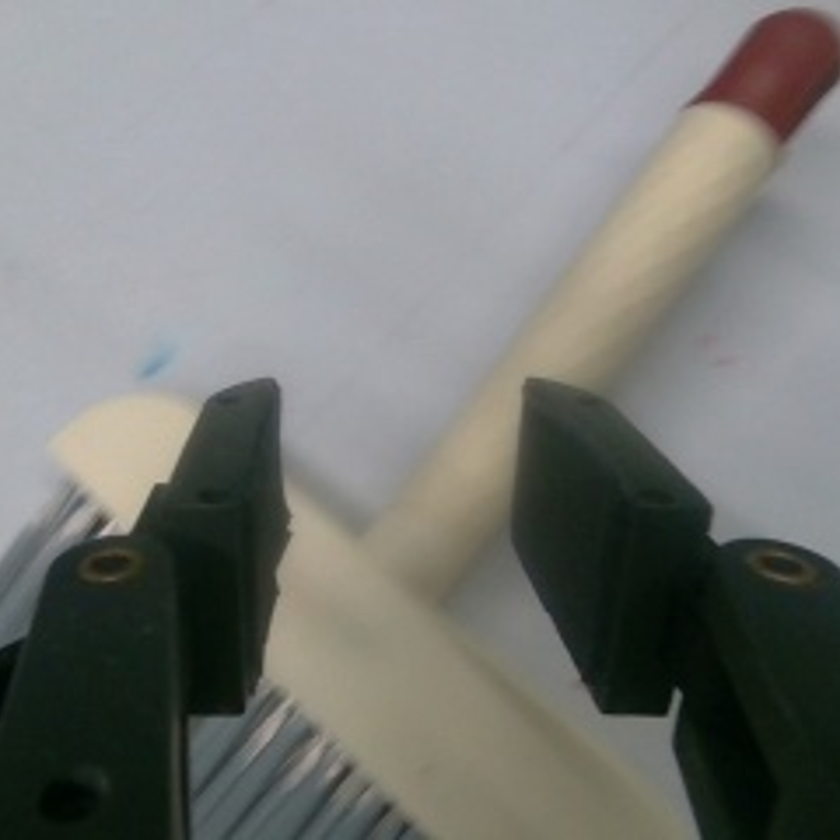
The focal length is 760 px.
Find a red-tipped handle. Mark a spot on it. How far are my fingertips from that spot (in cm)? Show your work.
Where the fingertips would meet: at (397, 478), depth ≈ 11.2 cm
Red-tipped handle: at (768, 61), depth ≈ 16.7 cm
Forward = object depth - fingertip depth = 16.7 - 11.2 = 5.5 cm
Right of the fingertips ≈ 8.6 cm
Down from the fingertips ≈ -8.8 cm
Straight-line distance = √(forward² + right² + down²) = √(5.5² + 8.6² + (-8.8)²) = 13.5 cm
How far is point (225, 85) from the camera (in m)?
0.24
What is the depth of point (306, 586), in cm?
14.6
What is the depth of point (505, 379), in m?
0.17
